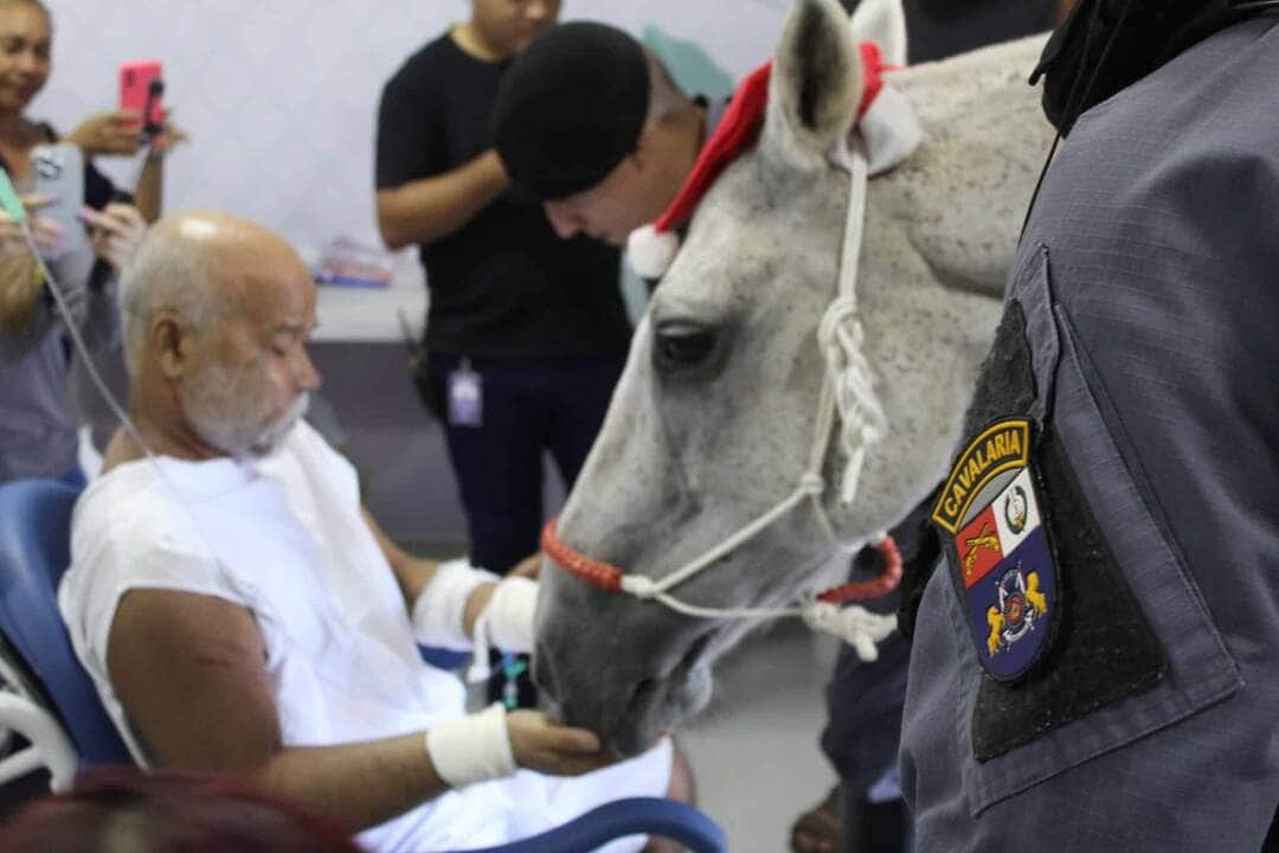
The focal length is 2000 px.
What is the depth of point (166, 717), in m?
2.25
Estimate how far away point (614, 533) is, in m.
2.19
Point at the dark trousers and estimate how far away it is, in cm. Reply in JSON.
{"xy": [516, 460], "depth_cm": 328.3}
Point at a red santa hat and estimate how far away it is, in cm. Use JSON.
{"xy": [741, 133], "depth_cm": 207.3}
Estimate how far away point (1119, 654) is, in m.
1.46
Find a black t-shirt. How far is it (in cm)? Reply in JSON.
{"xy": [502, 241], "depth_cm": 320.0}
